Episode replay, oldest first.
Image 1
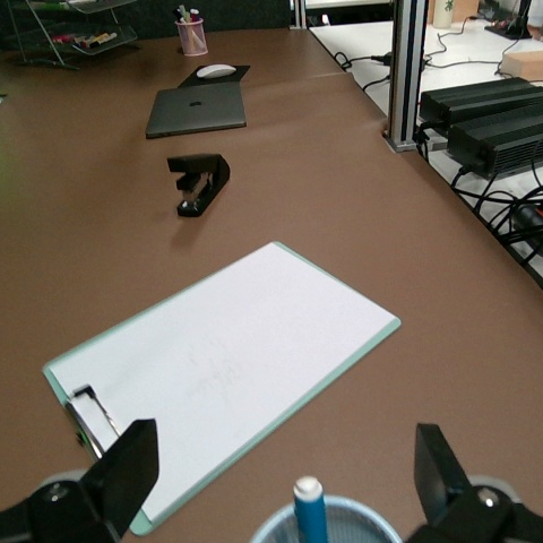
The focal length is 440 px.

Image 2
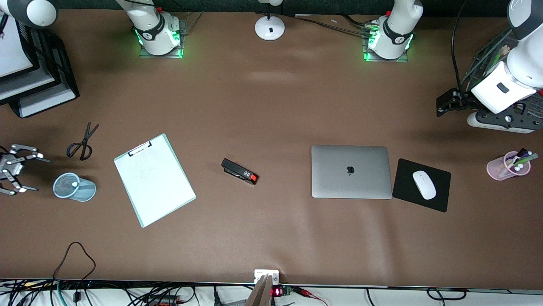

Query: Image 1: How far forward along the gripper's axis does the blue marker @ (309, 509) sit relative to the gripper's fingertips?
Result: Roughly 5.1 centimeters.
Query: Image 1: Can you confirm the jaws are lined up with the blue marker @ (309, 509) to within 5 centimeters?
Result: no
